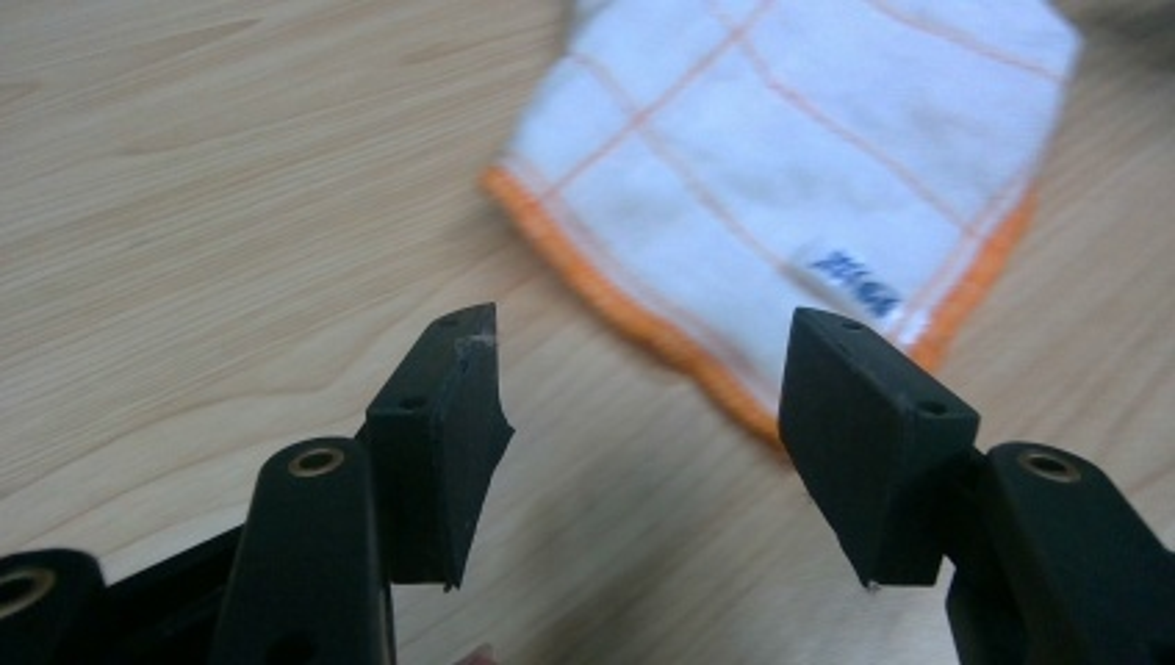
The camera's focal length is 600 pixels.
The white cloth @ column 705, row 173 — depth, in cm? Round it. 16 centimeters
